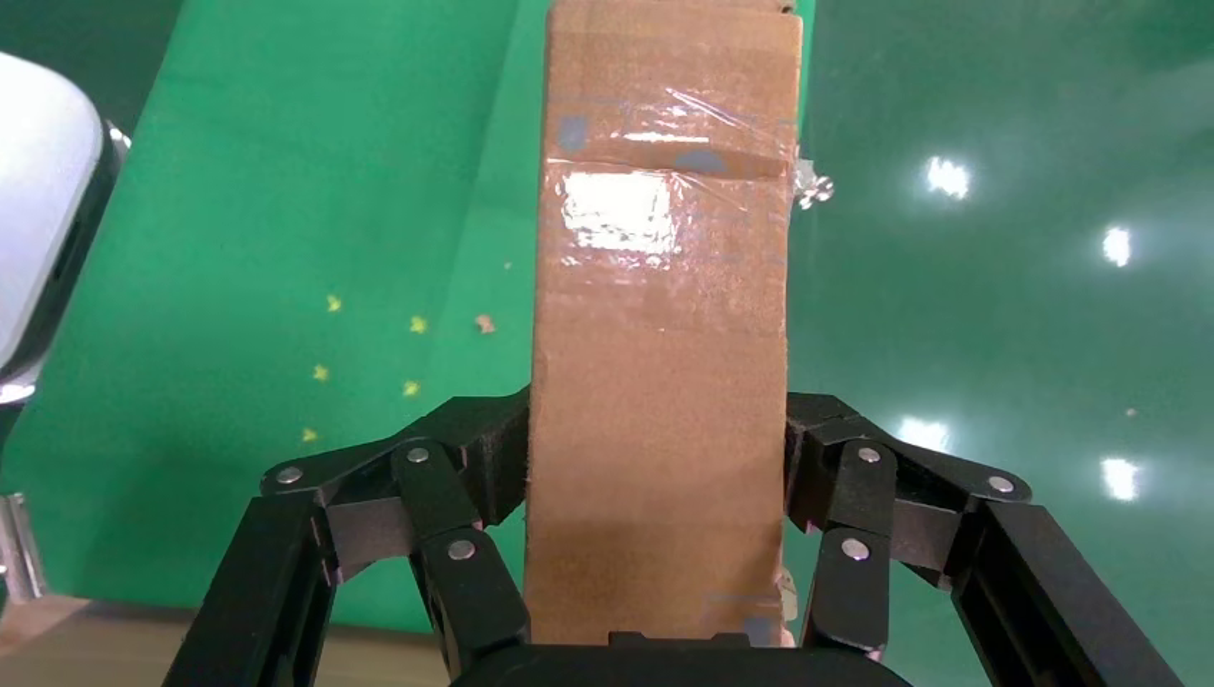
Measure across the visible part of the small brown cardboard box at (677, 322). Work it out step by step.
True size ≈ 4.9 cm
Edges: (536, 317), (783, 326)
Apparent size = √((783 − 536)² + (326 − 317)²) = 247 px
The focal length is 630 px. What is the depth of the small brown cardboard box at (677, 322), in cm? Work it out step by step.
Depth = focal length × true size / apparent size = 630 × 4.9 / 247 = 12.5 cm
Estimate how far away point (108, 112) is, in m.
0.42
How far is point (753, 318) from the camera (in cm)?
12.4
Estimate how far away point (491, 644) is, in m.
0.07
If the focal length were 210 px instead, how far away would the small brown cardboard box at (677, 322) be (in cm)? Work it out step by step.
Depth = focal length × true size / apparent size = 210 × 4.9 / 247 = 4.2 cm
